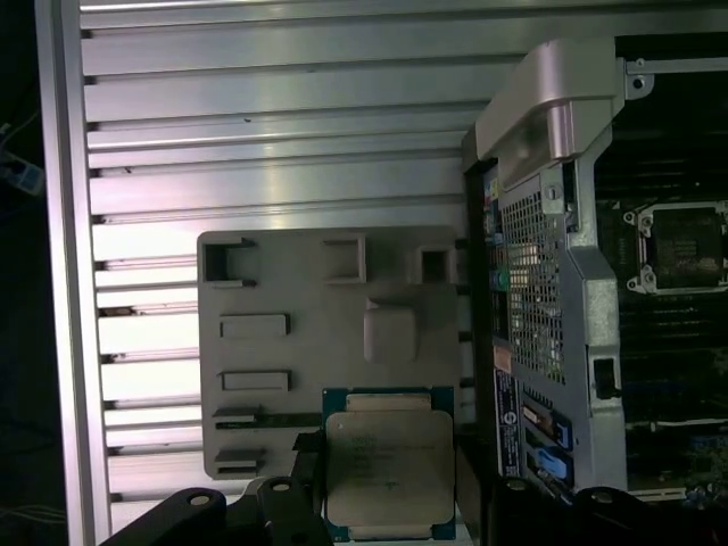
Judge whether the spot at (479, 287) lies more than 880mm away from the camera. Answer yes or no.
no
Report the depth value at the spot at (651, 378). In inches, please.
14.6
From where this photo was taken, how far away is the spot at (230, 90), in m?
0.383
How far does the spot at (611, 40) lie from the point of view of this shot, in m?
0.218
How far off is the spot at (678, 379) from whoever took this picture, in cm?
37.2
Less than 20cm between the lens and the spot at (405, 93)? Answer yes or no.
no
